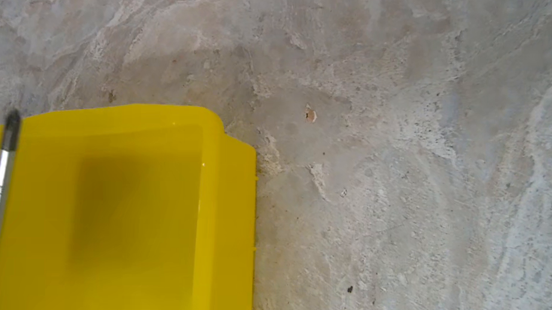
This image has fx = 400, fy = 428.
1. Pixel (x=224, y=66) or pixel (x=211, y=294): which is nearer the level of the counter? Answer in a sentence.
The one that's lower is pixel (x=224, y=66).
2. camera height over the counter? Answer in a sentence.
The lens's height over the counter is 256 millimeters.
